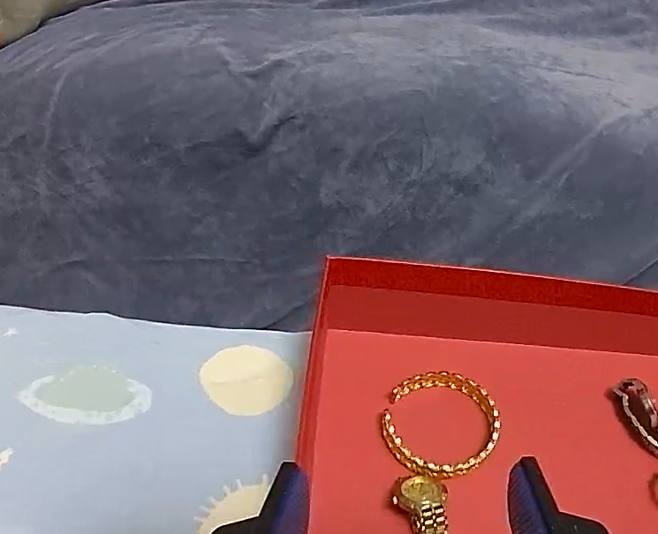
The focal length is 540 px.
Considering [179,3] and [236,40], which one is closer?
[236,40]

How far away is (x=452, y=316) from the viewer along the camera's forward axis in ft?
0.94

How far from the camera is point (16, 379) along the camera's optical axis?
26.4 centimetres

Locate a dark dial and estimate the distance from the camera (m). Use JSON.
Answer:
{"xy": [638, 405], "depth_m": 0.247}

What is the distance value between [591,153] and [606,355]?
1.471ft

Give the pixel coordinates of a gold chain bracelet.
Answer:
(443,422)

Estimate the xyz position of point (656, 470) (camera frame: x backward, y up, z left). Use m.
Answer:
(-0.228, -0.101, -0.166)

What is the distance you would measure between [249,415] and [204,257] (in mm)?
564

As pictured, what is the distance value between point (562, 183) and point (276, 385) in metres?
0.54

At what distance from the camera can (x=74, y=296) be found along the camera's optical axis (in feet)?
2.74

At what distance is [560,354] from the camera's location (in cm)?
29.0

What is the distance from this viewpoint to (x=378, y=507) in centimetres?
21.7

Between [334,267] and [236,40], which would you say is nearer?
[334,267]

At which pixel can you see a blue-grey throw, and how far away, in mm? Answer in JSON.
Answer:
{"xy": [408, 56], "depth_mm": 707}

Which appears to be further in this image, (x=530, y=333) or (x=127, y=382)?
(x=530, y=333)

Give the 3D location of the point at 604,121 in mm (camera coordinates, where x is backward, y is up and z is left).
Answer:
(-648, 206, -357)

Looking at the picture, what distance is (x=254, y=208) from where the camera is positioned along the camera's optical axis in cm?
74.7

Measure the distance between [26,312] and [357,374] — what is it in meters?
0.21

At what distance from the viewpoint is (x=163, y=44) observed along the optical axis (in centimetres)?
72.5

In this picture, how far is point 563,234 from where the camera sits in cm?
68.6
